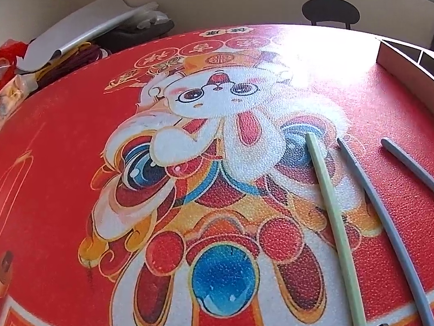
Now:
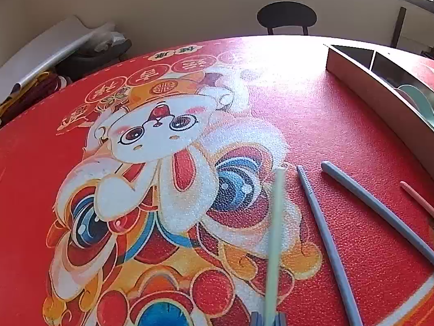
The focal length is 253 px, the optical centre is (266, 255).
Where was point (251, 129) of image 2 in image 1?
[313, 102]
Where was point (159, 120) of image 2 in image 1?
[218, 85]
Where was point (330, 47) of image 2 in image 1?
[382, 41]
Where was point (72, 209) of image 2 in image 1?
[123, 155]
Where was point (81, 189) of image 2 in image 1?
[134, 138]
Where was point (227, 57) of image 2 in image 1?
[281, 40]
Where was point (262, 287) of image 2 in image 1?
[331, 240]
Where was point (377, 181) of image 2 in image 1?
[430, 163]
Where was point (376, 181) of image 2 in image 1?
[429, 162]
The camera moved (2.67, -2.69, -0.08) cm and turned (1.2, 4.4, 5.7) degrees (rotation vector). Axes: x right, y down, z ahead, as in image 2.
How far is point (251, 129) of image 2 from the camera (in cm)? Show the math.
In image 1: (313, 102)
Lens distortion: too large to triangulate
Estimated depth ≈ 20.5 cm
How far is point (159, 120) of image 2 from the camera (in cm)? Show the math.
In image 1: (218, 85)
Lens distortion: too large to triangulate
Estimated depth ≈ 21.6 cm
